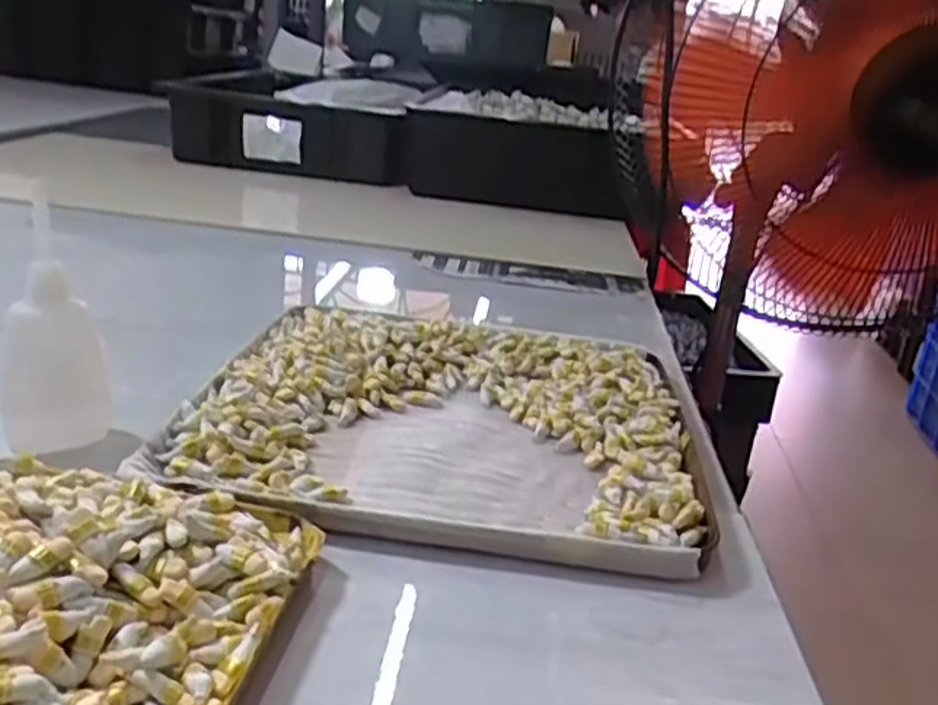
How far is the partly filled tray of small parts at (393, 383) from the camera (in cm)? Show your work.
Edge pixels: (138, 451), (720, 539)
True size: about 30.5 cm
Apparent size = sqrt((720 - 138)^2 + (539 - 451)^2) = 589 px
Focal length: about 840 px
Depth = focal length * true size / apparent size = 840 * 30.5 / 589 = 43.5 cm
